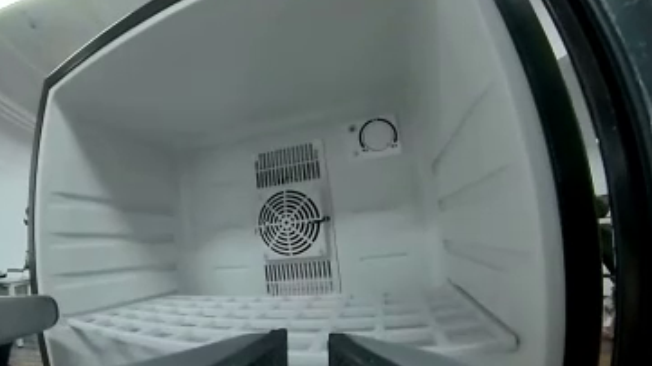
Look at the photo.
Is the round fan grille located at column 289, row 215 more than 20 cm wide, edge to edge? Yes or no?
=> no
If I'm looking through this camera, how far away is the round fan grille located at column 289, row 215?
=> approximately 34.0 cm
